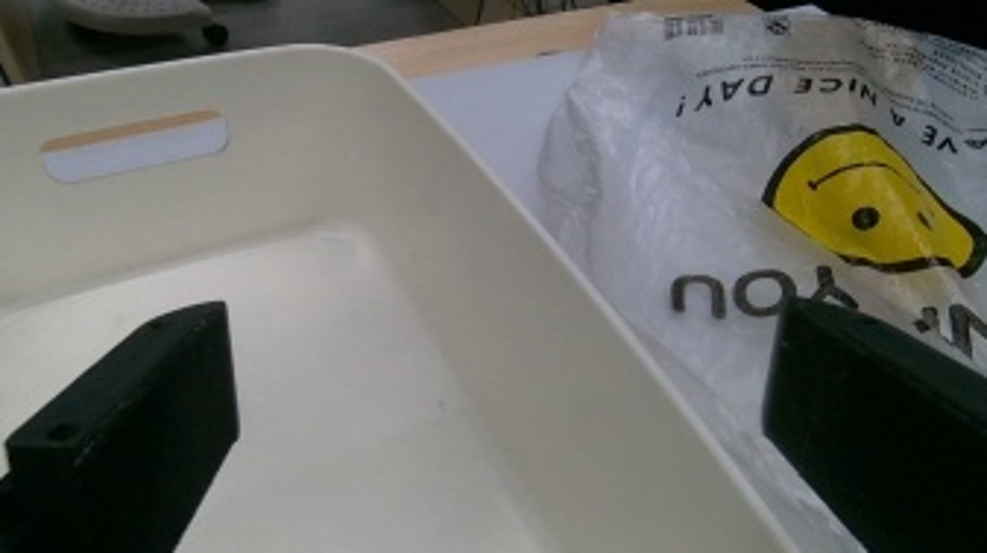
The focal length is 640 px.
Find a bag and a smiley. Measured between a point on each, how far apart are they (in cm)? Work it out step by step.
Bag: at (795, 153), depth ≈ 34.6 cm
Smiley: at (850, 194), depth ≈ 32.0 cm
Offset in the image plane ≈ 3.0 cm
Depth offset = 34.6 − 32.0 = 2.6 cm
Total distance = √(offset in the image plane² + depth offset²) = √(3.0² + 2.6²) = 4.0 cm
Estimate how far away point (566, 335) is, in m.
0.185
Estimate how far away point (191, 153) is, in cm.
27.6
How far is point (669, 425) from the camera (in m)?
0.153
